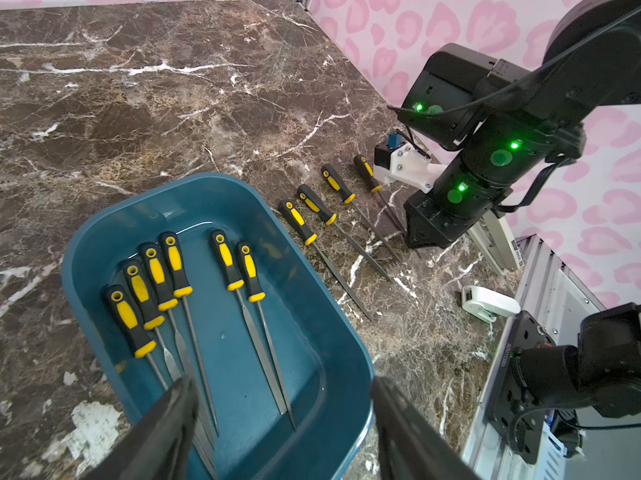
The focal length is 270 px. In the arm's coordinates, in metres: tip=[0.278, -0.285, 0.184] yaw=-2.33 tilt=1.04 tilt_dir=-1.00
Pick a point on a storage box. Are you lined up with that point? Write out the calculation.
Storage box: pixel (225, 333)
Where the gripper would land if lowered vertically: (207, 398)
Error right in the image ≈ 0.009 m
Error up in the image ≈ 0.051 m
Image right, in the arm's axes = (cos(yaw), sin(yaw)) = (cos(-2.33), sin(-2.33)) = (-0.688, -0.725)
Image up, in the arm's axes = (-sin(yaw), cos(yaw)) = (0.725, -0.688)
Move = error right · image right + error up · image up = 0.009 · (-0.688, -0.725) + 0.051 · (0.725, -0.688) = (0.031, -0.042) m
Goal = tip + move = (0.278, -0.285) + (0.031, -0.042) = (0.309, -0.327) m
Distance to move = √(0.031² + (-0.042)²) = 0.052 m
Lined up (within 0.02 m)? 0.052 ≥ 0.02, so no
